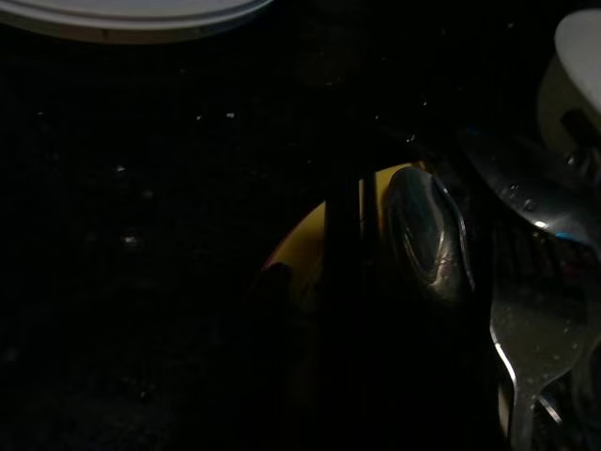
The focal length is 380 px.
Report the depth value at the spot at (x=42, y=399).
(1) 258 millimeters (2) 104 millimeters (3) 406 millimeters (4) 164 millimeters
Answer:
2
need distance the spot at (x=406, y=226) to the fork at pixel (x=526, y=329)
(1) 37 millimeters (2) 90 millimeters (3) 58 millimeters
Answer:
1
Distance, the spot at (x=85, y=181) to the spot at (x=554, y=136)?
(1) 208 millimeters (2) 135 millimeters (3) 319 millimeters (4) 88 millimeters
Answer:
1
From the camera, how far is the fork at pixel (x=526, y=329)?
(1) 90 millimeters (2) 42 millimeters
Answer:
1
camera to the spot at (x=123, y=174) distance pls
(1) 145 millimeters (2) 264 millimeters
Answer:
1
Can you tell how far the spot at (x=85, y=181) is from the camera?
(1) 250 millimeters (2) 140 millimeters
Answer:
2
